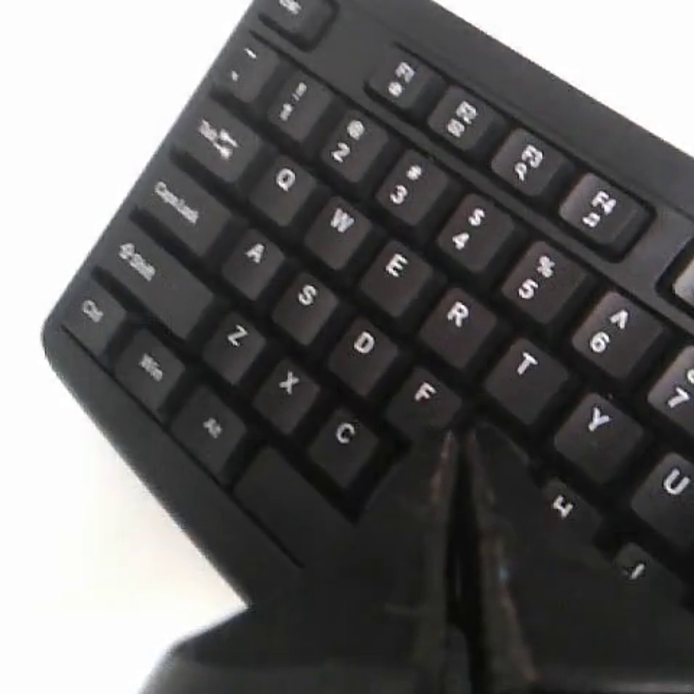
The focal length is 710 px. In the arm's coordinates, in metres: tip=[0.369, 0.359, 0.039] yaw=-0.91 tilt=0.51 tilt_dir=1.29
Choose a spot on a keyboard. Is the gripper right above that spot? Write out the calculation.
Keyboard: at (386, 234)
Where the gripper would land: (505, 484)
Offset right in the picture ~ -0.031 m
Offset up in the picture ~ 0.055 m
Picture right, in the arm's axes = (cos(yaw), sin(yaw)) = (cos(-0.91), sin(-0.91)) = (0.614, -0.790)
Picture up, in the arm's axes = (-sin(yaw), cos(yaw)) = (0.790, 0.614)
Move = offset right * picture right + offset up * picture up = -0.031 * (0.614, -0.790) + 0.055 * (0.790, 0.614) = (0.024, 0.058) m
New position = tip + move = (0.369, 0.359) + (0.024, 0.058) = (0.393, 0.417) m
Length of the move = sqrt(0.024**2 + 0.058**2) = 0.063 m
Lined up (within 0.02 m)? 0.063 >= 0.02, so no
